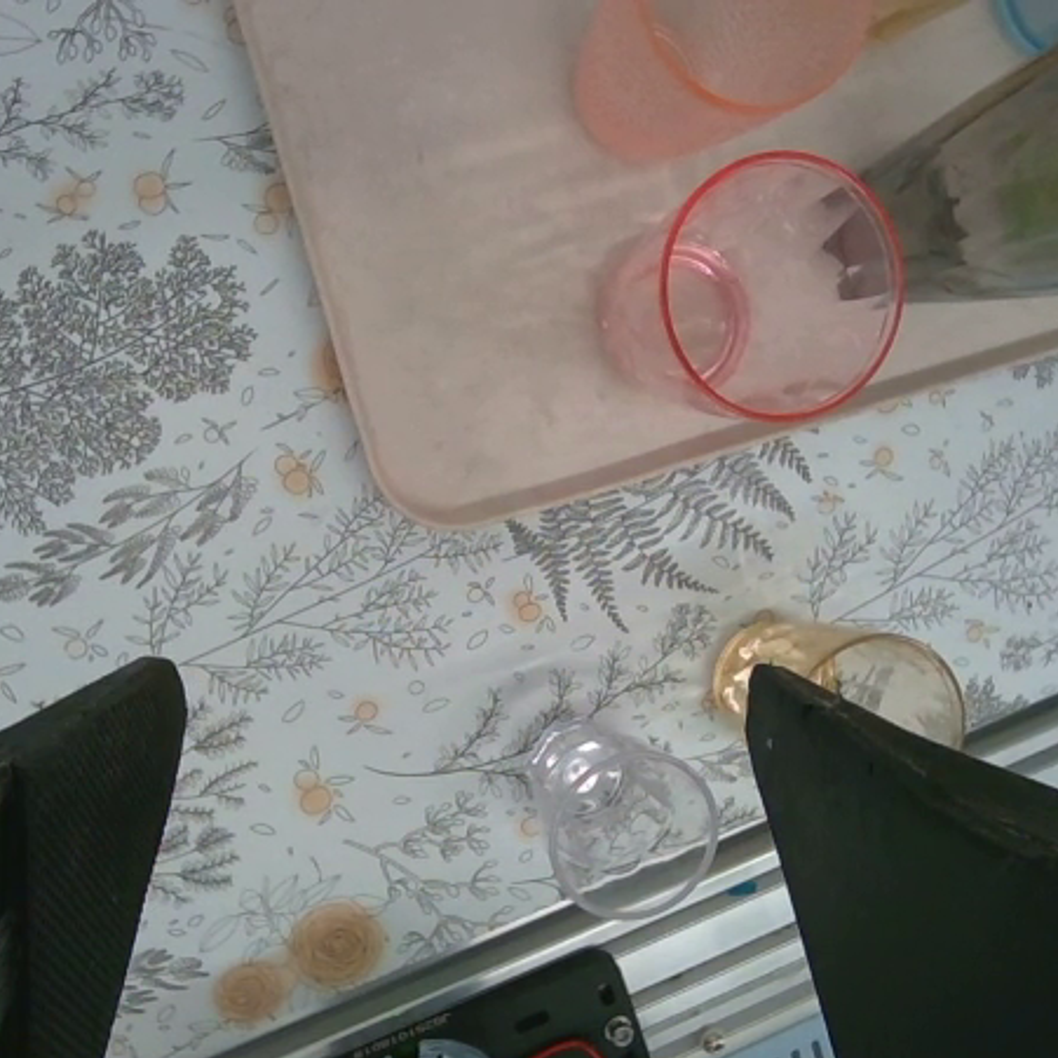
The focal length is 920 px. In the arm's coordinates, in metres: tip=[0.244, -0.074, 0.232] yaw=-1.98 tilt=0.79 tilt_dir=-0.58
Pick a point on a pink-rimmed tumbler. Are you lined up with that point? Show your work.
Pink-rimmed tumbler: pixel (679, 76)
Going straight down, the gripper lands at: (370, 558)
Offset right in the image ≈ 0.084 m
Offset up in the image ≈ 0.150 m
Image right, in the arm's axes = (cos(yaw), sin(yaw)) = (cos(-1.98), sin(-1.98)) = (-0.398, -0.917)
Image up, in the arm's axes = (-sin(yaw), cos(yaw)) = (0.917, -0.398)
Move = offset right × image right + offset up × image up = 0.084 × (-0.398, -0.917) + 0.150 × (0.917, -0.398) = (0.104, -0.137) m
Target = tip + move = (0.244, -0.074) + (0.104, -0.137) = (0.348, -0.211) m
Length of the move = √(0.104² + (-0.137)²) = 0.172 m
Lined up (within 0.02 m)? 0.172 ≥ 0.02, so no
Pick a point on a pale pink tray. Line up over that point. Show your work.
Pale pink tray: pixel (458, 209)
Going straight down, the gripper lands at: (370, 558)
Offset right in the image ≈ 0.035 m
Offset up in the image ≈ 0.136 m
Image right, in the arm's axes = (cos(yaw), sin(yaw)) = (cos(-1.98), sin(-1.98)) = (-0.398, -0.917)
Image up, in the arm's axes = (-sin(yaw), cos(yaw)) = (0.917, -0.398)
Move = offset right × image right + offset up × image up = 0.035 × (-0.398, -0.917) + 0.136 × (0.917, -0.398) = (0.111, -0.086) m
Target = tip + move = (0.244, -0.074) + (0.111, -0.086) = (0.355, -0.160) m
Length of the move = √(0.111² + (-0.086)²) = 0.140 m
Lined up already (within 0.02 m)? 0.140 ≥ 0.02, so no
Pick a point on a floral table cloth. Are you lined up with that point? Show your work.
Floral table cloth: pixel (36, 446)
Going straight down, the gripper lands at: (370, 558)
Offset right in the image ≈ -0.126 m
Offset up in the image ≈ 0.044 m
Image right, in the arm's axes = (cos(yaw), sin(yaw)) = (cos(-1.98), sin(-1.98)) = (-0.398, -0.917)
Image up, in the arm's axes = (-sin(yaw), cos(yaw)) = (0.917, -0.398)
Move = offset right × image right + offset up × image up = -0.126 × (-0.398, -0.917) + 0.044 × (0.917, -0.398) = (0.090, 0.098) m
Target = tip + move = (0.244, -0.074) + (0.090, 0.098) = (0.334, 0.024) m
Length of the move = √(0.090² + 0.098²) = 0.133 m
Lined up (within 0.02 m)? 0.133 ≥ 0.02, so no
